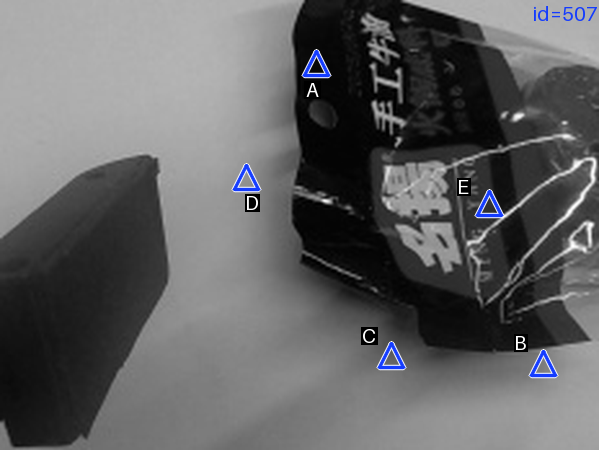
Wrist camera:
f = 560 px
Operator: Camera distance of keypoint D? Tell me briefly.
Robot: Close to 0.145 meters.
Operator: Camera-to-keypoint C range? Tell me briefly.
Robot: The camera is 0.127 meters from keypoint C.
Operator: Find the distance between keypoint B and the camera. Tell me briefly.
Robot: Looks like 0.133 meters.
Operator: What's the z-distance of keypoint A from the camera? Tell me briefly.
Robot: Somewhere near 0.144 meters.
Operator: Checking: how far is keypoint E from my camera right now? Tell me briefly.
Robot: The depth is 0.137 meters.
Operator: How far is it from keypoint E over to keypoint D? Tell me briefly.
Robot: approx 0.062 meters
